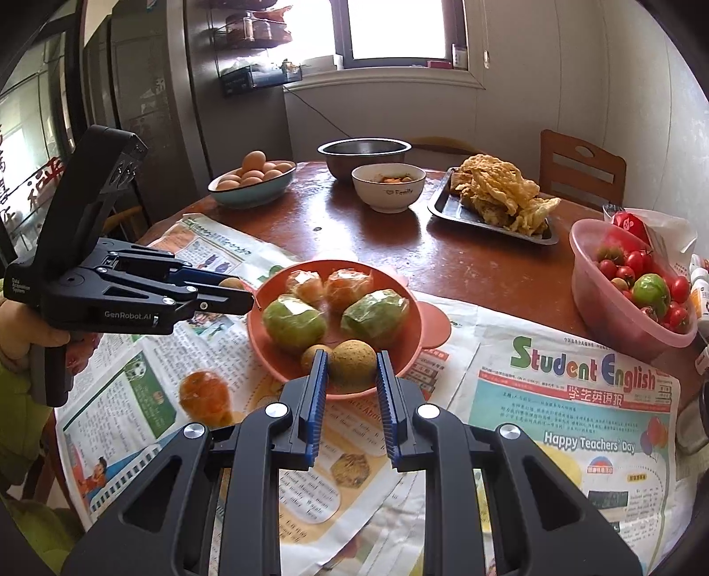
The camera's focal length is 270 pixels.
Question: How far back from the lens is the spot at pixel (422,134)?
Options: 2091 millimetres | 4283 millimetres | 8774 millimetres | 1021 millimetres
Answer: 1021 millimetres

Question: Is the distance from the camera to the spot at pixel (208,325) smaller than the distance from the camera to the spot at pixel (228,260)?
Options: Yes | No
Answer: Yes

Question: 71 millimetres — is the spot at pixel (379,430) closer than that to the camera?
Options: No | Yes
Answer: No

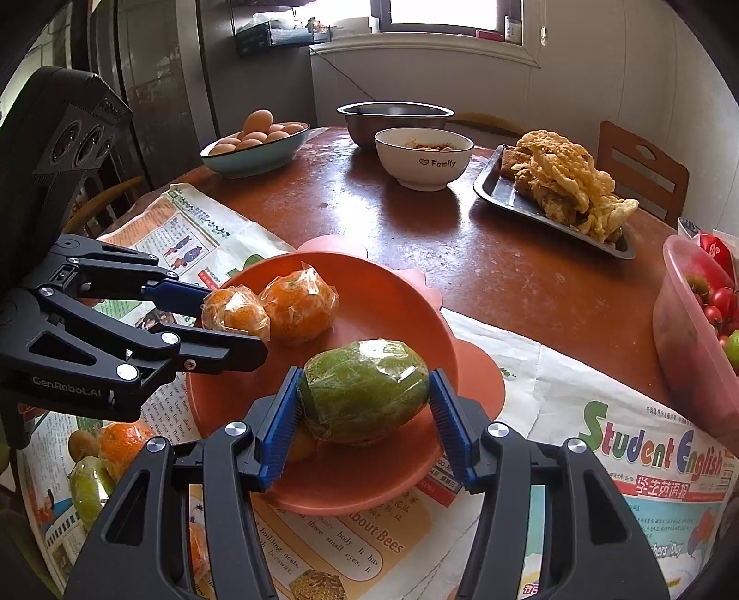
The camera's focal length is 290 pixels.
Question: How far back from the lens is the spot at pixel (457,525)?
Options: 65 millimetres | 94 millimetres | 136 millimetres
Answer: 94 millimetres

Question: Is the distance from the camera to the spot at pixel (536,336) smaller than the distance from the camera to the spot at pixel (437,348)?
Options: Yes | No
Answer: No

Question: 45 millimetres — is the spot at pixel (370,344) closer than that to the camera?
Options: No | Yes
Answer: No

